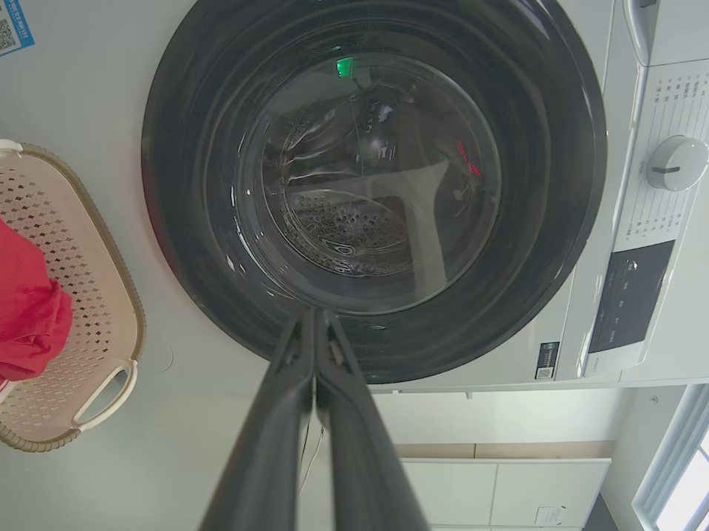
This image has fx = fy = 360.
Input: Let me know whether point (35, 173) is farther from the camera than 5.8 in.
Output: Yep.
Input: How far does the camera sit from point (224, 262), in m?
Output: About 0.412 m.
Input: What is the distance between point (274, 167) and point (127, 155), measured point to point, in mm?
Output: About 166 mm.
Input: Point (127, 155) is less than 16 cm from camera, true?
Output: Nope.
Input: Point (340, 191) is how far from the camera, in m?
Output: About 0.442 m.
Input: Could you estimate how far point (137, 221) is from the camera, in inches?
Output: About 16.6 in.
